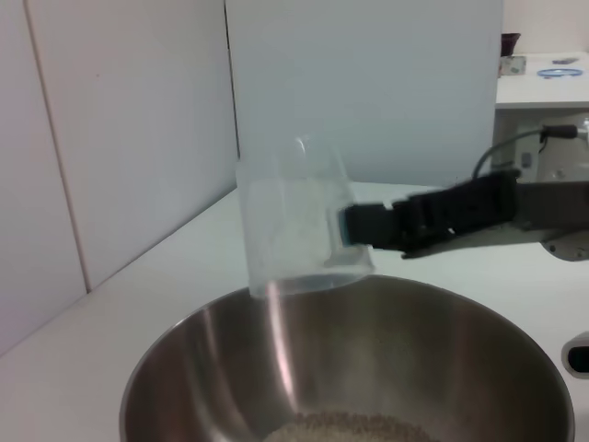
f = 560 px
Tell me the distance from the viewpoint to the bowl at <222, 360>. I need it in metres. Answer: ~0.366 m
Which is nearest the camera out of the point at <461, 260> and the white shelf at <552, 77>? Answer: The point at <461, 260>
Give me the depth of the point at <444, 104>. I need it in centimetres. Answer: ~82.5 cm
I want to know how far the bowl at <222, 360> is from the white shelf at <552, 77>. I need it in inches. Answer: ~74.0 in
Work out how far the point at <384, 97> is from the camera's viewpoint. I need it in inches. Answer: ~32.9 in
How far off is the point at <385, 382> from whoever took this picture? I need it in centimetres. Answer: ~38.5 cm
